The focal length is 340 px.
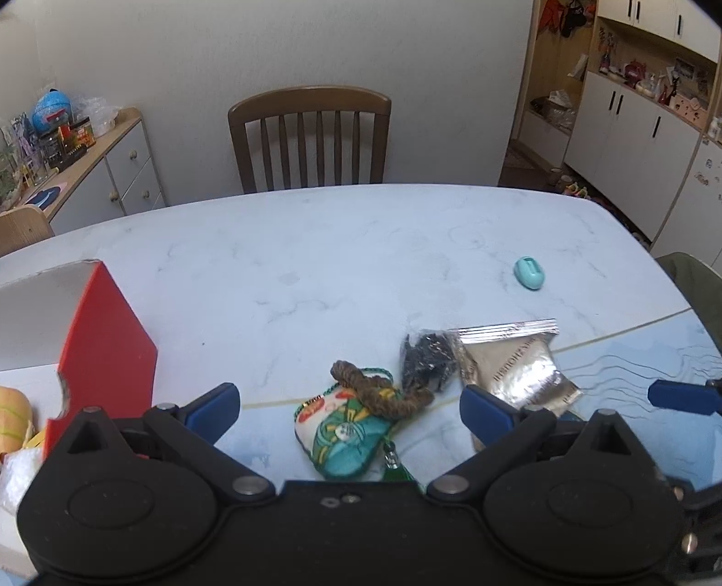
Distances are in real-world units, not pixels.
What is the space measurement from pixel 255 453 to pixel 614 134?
8.118 ft

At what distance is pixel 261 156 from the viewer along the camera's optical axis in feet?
3.045

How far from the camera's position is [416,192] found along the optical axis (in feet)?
1.496

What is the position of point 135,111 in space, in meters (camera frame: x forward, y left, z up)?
(0.751, 0.671, 0.560)

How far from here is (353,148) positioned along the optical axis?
3.128 feet

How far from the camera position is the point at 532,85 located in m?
2.240

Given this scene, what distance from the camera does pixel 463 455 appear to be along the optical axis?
0.215 meters

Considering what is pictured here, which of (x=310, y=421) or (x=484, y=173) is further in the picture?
(x=484, y=173)

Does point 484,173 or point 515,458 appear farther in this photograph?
point 484,173

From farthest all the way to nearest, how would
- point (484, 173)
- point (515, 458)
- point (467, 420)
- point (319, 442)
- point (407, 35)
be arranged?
1. point (484, 173)
2. point (407, 35)
3. point (319, 442)
4. point (467, 420)
5. point (515, 458)

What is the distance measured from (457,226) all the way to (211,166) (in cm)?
91.0

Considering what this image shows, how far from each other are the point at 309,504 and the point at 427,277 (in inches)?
11.88

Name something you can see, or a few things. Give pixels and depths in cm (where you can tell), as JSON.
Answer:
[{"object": "brown braided cord", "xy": [380, 393]}, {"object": "counter", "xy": [341, 252], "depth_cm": 36.0}, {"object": "red box", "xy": [108, 334], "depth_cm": 18.2}, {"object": "embroidered teal pouch", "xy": [348, 435], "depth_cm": 17.7}, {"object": "crumpled silver foil packet", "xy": [515, 366], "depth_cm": 23.3}]

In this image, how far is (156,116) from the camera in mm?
810

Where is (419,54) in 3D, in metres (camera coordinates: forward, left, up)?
(0.866, -0.188, 0.749)

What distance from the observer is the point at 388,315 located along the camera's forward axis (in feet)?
0.992

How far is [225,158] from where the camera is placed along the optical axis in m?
0.987

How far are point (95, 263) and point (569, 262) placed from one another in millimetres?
486
